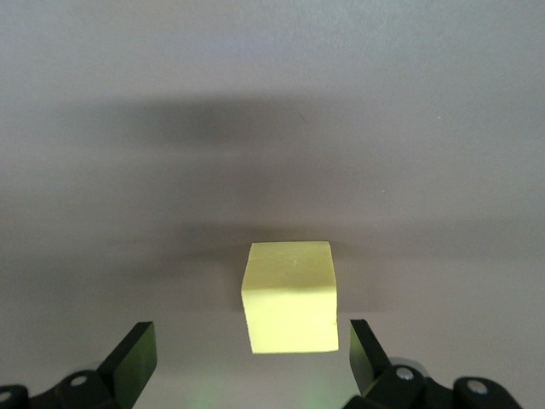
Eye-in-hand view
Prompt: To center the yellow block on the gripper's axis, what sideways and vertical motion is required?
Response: 20 mm to the right; 1 mm up.

